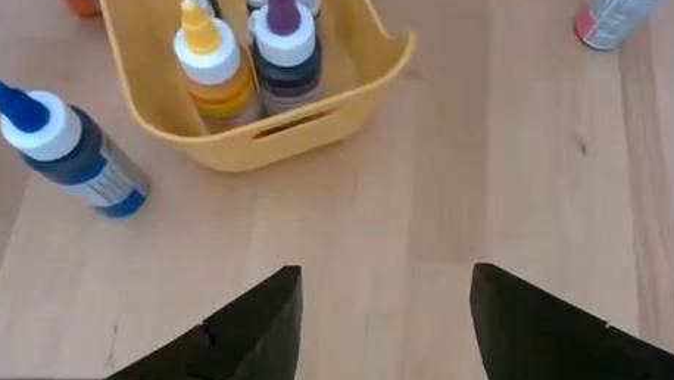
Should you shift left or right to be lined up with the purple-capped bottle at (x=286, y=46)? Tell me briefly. Going by the photo, left.
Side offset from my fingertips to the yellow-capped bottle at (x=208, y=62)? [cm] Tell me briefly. 7.0 cm to the left, approximately.
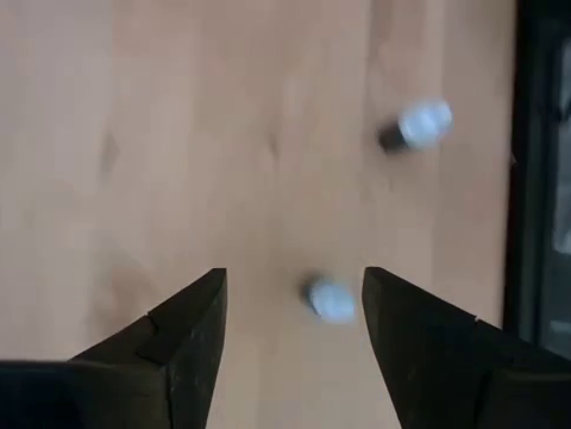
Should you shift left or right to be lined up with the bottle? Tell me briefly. Going by the photo, right.
